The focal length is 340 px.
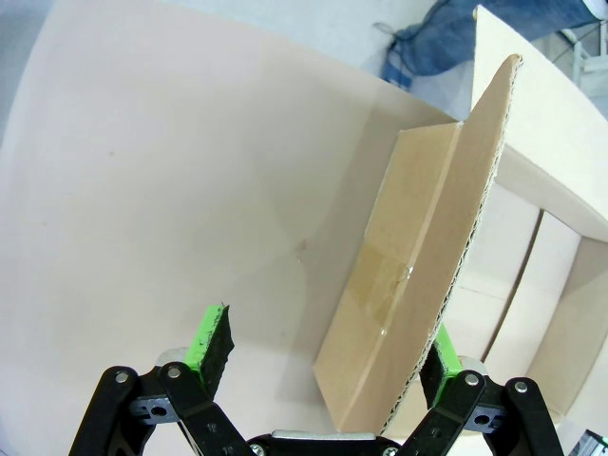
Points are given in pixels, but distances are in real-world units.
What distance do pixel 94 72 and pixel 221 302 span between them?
0.246m

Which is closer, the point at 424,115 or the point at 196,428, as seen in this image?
the point at 196,428

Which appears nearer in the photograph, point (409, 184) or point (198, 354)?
point (198, 354)

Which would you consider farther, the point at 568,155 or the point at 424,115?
the point at 424,115

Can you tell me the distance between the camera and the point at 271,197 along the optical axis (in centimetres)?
30.1

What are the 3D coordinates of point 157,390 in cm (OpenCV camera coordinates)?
(-4.3, 4.6, 8.7)

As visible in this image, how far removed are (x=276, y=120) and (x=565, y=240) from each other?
411 millimetres

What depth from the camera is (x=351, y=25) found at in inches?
42.12

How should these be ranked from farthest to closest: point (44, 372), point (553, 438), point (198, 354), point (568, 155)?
point (44, 372), point (568, 155), point (198, 354), point (553, 438)

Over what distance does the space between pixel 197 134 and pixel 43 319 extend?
0.250 meters

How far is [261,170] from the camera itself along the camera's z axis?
0.967ft

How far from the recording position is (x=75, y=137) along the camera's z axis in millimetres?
255

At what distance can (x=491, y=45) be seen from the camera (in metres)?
0.214

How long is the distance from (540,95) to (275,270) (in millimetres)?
283

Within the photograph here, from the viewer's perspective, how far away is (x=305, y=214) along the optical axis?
0.310 meters

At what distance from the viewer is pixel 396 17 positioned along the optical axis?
109.2 cm

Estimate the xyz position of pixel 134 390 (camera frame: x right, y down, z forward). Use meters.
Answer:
(-0.049, 0.046, 0.084)

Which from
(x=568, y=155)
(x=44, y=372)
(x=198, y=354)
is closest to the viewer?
(x=198, y=354)

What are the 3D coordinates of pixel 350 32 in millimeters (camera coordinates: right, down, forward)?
(159, -711, 1075)

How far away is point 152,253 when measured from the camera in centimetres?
28.9

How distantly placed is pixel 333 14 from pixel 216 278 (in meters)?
1.120

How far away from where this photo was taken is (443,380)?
0.098 meters

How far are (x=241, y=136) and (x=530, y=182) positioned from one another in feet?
0.896
